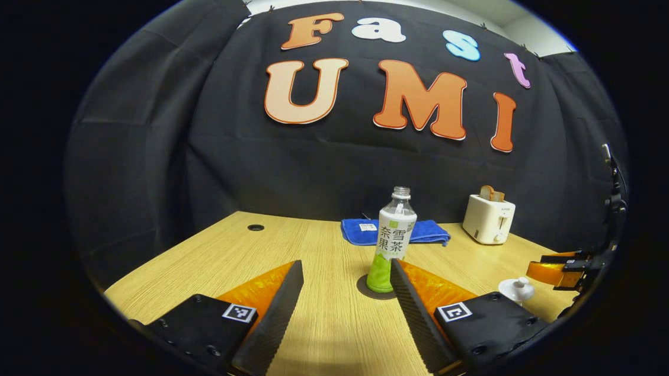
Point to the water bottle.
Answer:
(393, 242)

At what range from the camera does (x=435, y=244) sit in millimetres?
553

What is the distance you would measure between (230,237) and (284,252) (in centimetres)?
19.5

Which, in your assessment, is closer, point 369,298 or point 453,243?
point 369,298

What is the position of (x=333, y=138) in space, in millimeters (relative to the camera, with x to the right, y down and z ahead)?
(-6, -196, 639)

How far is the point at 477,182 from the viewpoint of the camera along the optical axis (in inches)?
26.68

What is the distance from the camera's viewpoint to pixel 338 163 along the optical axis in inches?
26.03

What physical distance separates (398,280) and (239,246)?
0.48m

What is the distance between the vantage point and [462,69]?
55.9 cm

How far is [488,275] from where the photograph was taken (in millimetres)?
336

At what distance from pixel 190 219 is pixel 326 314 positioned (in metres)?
0.76

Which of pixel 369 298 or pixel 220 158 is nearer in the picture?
pixel 369 298

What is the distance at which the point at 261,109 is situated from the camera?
61.9 centimetres

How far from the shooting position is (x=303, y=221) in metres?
0.70

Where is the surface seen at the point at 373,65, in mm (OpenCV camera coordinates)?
(141, -534, 574)

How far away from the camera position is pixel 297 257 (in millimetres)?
451

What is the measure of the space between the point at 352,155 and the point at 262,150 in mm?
328
